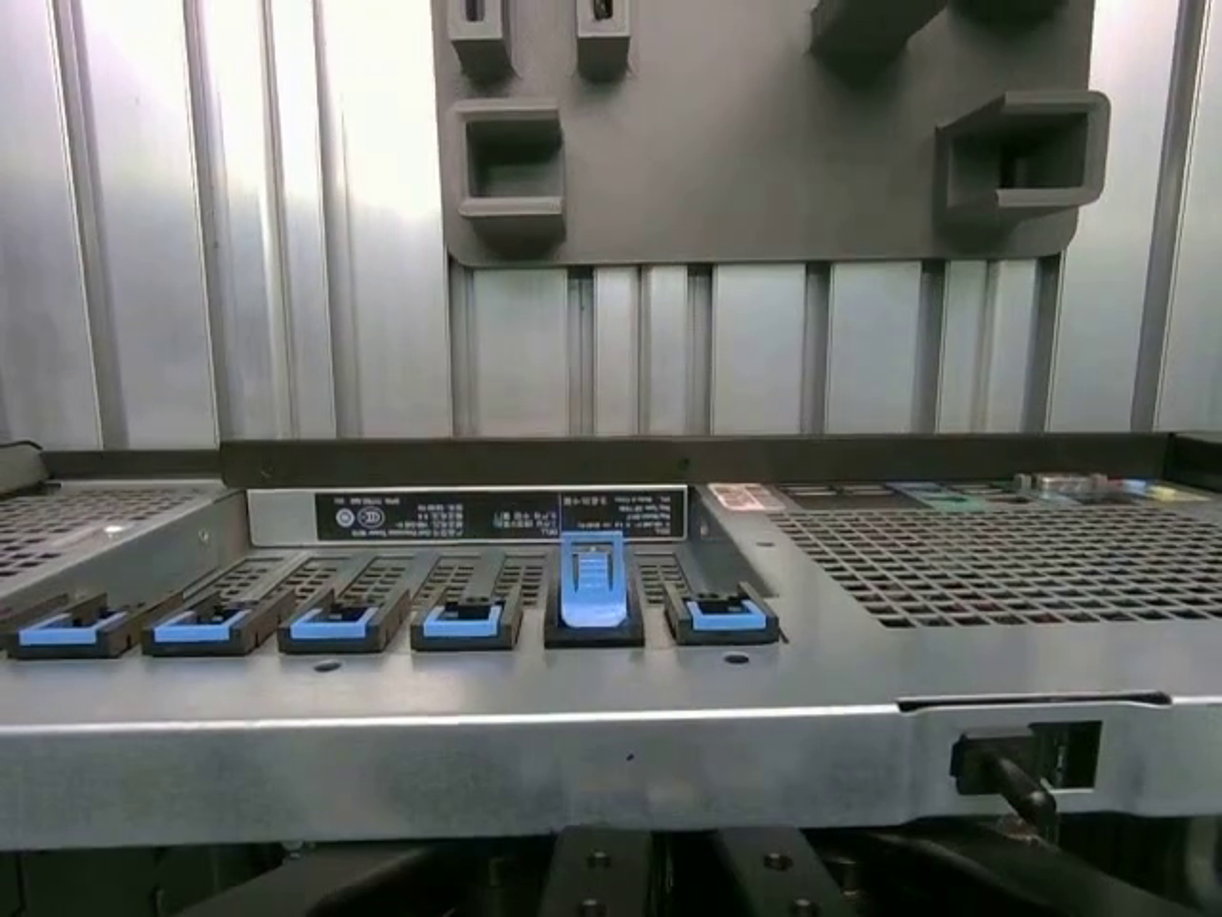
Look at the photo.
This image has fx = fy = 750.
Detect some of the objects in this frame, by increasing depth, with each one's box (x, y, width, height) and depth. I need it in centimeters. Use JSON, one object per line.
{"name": "black cable plug", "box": [981, 749, 77, 93], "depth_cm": 9.3}
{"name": "metal server chassis", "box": [0, 437, 1222, 411], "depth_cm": 9.5}
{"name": "blue and black latch", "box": [4, 594, 177, 65], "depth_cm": 11.4}
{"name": "blue and black latch", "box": [411, 586, 112, 65], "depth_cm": 11.6}
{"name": "blue and black latch", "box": [277, 577, 135, 78], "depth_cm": 11.6}
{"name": "blue and black latch", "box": [664, 585, 115, 61], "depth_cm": 11.7}
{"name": "blue and black latch", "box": [141, 592, 153, 65], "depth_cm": 11.7}
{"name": "blue and black latch", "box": [544, 531, 99, 115], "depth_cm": 12.3}
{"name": "gray plastic panel", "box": [433, 0, 661, 266], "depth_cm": 24.2}

